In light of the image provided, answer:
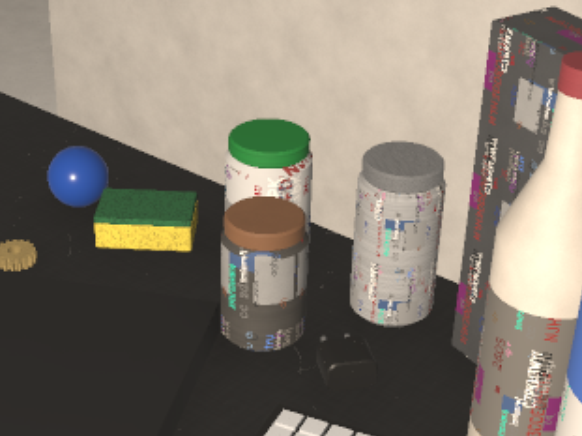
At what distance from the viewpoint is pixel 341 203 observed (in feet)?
5.042

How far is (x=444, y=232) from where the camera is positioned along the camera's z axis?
1450mm

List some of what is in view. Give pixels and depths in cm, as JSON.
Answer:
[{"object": "jar", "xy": [397, 232], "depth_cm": 95.1}, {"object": "ball", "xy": [77, 176], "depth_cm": 112.3}, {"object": "bottle", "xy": [539, 290], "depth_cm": 74.6}]

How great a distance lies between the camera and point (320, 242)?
1115mm

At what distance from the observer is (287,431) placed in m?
0.857

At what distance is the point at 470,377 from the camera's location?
947 mm

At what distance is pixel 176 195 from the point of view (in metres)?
1.118

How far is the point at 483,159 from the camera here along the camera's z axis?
0.891 m
